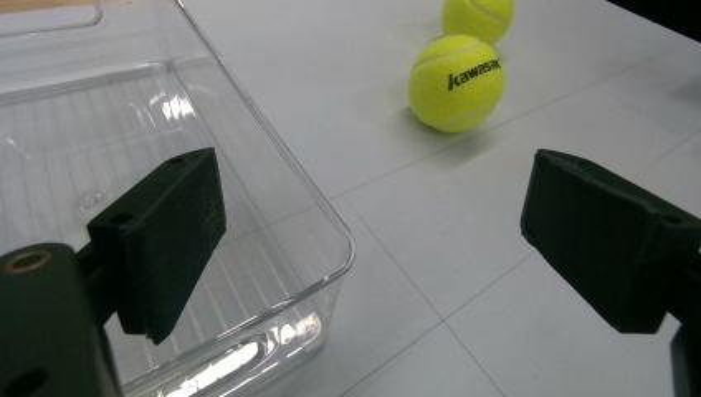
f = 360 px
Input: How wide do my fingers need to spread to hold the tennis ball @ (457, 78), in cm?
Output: 6.2 cm
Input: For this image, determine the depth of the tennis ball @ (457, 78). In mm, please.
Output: 228 mm
